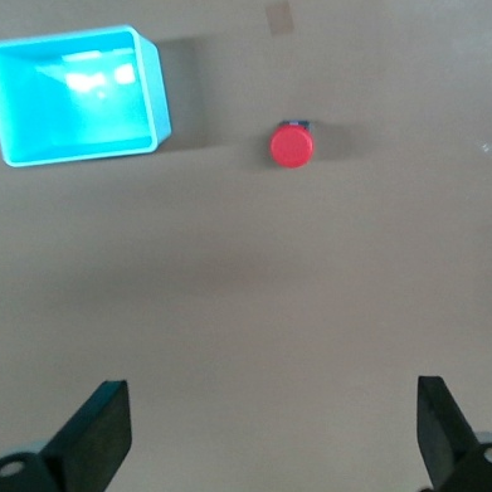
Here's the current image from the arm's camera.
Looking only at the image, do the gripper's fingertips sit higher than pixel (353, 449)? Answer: yes
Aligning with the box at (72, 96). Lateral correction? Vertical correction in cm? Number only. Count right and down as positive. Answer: [-23.3, -14.5]
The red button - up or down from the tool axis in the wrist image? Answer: up
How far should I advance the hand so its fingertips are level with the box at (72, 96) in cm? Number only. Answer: 35.1
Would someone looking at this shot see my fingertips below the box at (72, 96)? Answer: yes
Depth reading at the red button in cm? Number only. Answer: 43.5
